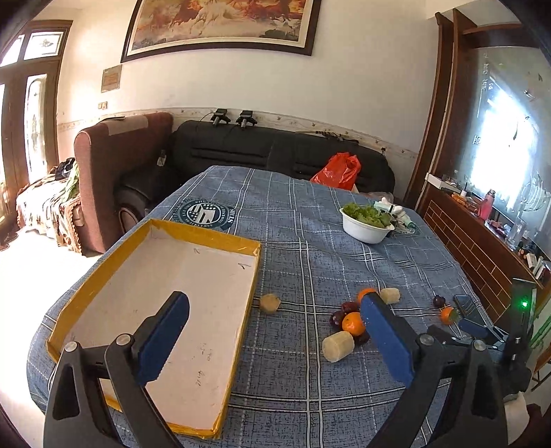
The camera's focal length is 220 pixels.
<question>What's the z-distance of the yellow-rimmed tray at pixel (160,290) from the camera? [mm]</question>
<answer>286mm.</answer>
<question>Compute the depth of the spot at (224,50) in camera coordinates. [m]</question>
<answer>1.387m.</answer>
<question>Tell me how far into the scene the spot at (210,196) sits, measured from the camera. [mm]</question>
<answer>585mm.</answer>
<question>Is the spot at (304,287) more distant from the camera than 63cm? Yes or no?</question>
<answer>No.</answer>
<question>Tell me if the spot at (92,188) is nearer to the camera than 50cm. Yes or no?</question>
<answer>No.</answer>
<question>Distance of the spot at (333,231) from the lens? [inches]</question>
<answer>20.1in.</answer>
